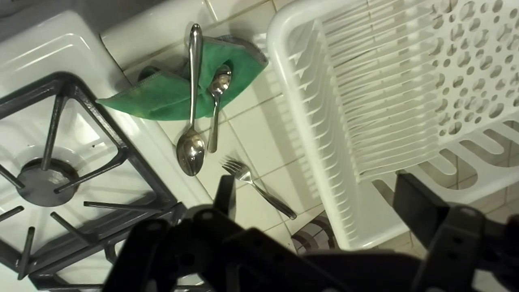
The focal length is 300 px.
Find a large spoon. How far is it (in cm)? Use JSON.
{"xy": [189, 145], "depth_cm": 38.5}
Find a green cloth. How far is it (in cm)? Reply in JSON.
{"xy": [155, 100], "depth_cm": 32.3}
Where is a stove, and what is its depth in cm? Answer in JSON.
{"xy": [94, 179], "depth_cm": 43.3}
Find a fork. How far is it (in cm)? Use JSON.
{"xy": [235, 166], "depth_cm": 44.0}
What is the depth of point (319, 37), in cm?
35.5
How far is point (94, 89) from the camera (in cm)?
34.1
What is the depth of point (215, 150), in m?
0.419
